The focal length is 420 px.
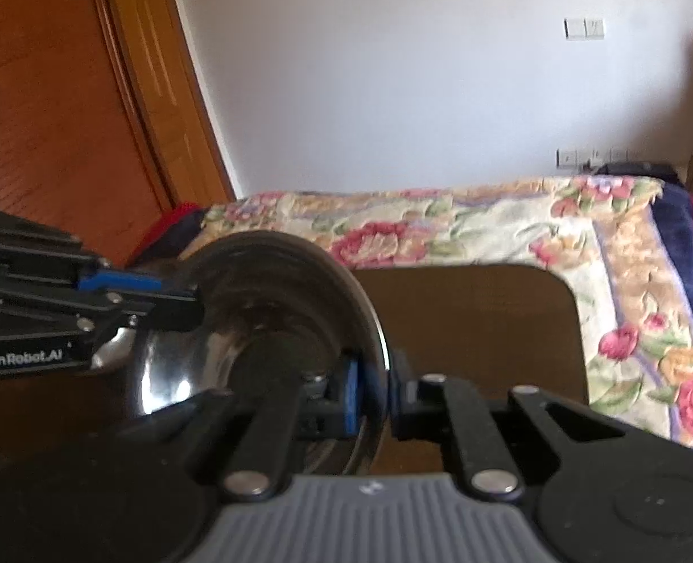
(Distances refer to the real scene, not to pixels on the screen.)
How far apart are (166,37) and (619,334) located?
7.049 feet

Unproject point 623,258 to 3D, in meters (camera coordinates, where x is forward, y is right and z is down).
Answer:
(0.702, 0.551, -0.040)

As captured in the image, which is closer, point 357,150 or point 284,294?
point 284,294

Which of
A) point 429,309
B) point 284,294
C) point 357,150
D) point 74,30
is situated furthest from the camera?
point 357,150

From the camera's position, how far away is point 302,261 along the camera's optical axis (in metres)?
0.139

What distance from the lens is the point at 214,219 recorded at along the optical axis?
124.4 cm

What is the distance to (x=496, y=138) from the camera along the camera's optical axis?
1624 millimetres

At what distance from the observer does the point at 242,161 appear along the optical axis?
7.164ft

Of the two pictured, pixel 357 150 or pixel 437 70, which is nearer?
pixel 437 70

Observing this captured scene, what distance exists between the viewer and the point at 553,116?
1.465 meters

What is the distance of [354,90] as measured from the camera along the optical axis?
1.725 m

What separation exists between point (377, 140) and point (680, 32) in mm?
1455

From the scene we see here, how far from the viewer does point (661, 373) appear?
0.473 meters

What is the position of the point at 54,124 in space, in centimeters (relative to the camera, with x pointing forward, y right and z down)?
(80.8, -74.8, -37.8)

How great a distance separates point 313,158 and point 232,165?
0.525 metres

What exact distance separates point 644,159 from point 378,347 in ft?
6.106

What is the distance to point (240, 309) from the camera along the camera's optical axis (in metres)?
0.171
